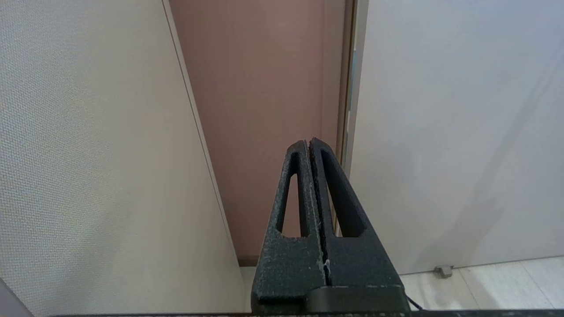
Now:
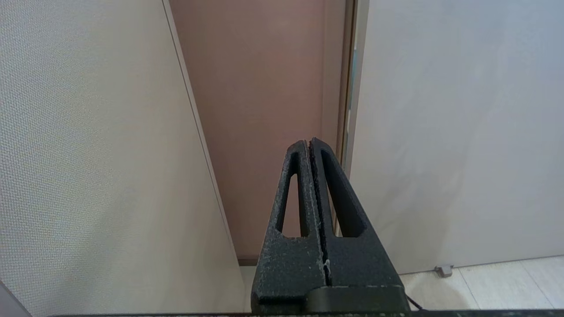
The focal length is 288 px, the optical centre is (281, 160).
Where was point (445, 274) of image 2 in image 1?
[445, 274]
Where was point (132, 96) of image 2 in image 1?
[132, 97]
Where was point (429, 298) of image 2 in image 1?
[429, 299]
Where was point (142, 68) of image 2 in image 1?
[142, 69]
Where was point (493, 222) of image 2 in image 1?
[493, 222]
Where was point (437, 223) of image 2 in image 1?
[437, 224]
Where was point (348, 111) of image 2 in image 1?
[347, 111]
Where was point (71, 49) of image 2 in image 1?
[72, 50]
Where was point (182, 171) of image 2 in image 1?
[182, 171]
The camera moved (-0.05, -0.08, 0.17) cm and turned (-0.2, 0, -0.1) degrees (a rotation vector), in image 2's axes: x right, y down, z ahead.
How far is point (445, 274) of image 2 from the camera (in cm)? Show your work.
In image 1: (445, 274)
Lens distortion: small
With the camera's turn undone = (445, 274) rotated by (0.2, 0, 0.1) degrees = (445, 273)
Parallax in y = 273 - 274 = -1 px, too small to triangulate
Estimated depth ~ 92.1 cm
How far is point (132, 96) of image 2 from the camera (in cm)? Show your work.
In image 1: (132, 97)
Lens distortion: small
With the camera's turn undone = (132, 97) rotated by (0.2, 0, 0.1) degrees = (132, 96)
Parallax in x = 132 - 132 = 0 px, too small to triangulate
Estimated depth ~ 36.2 cm
